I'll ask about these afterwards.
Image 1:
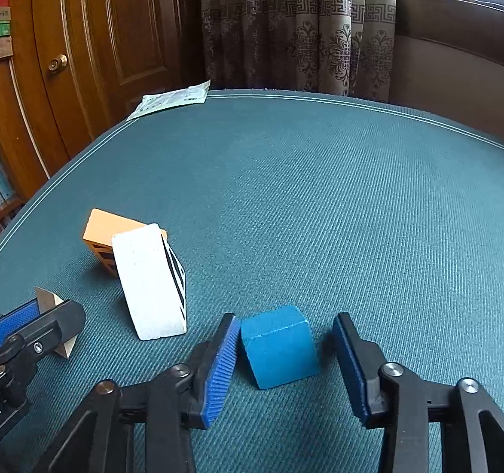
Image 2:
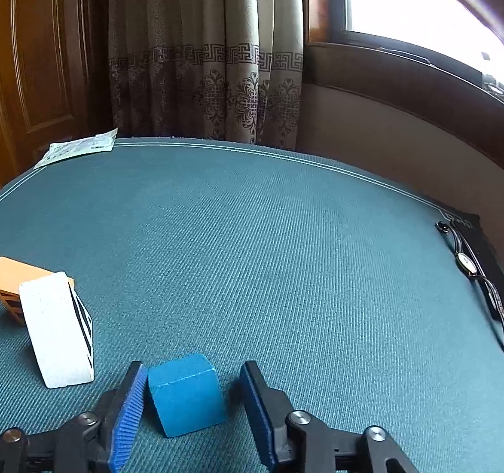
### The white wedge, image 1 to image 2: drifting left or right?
Left.

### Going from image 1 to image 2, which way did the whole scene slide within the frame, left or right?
Left.

